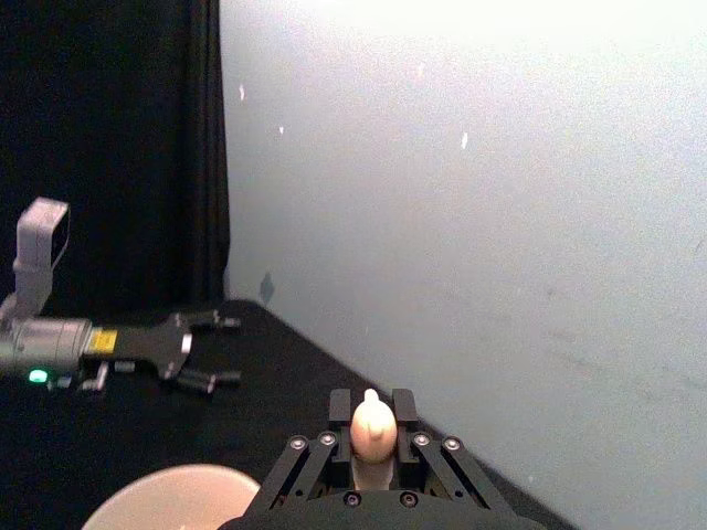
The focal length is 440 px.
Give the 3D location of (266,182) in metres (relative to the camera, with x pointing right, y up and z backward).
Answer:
(-0.171, 0.167, -0.880)

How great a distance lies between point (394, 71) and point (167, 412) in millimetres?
533

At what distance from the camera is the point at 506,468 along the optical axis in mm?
483

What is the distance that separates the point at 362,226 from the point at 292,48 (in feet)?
1.177

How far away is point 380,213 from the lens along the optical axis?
617mm

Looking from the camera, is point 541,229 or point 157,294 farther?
point 157,294

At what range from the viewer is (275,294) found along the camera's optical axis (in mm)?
902

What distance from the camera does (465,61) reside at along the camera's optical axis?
475 millimetres

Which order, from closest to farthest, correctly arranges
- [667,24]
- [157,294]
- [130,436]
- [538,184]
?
[667,24], [538,184], [130,436], [157,294]

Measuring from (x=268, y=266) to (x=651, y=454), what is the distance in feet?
2.347

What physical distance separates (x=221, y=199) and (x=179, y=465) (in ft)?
2.259

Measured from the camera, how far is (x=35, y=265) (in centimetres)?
34.1

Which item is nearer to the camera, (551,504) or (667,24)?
(667,24)

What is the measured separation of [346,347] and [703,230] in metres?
0.504

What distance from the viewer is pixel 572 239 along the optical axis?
40.2cm

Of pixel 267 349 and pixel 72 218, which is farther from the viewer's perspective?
pixel 72 218

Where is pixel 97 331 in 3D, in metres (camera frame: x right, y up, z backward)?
(-0.252, -0.066, -0.430)

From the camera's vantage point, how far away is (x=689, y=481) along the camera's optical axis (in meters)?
0.345

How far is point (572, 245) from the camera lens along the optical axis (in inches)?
15.85

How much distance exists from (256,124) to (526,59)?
1.967ft

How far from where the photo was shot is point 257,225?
93.5 cm

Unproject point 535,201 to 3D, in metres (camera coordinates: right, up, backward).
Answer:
(0.181, 0.063, -0.427)

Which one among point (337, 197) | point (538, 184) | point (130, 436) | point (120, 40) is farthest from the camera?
point (120, 40)
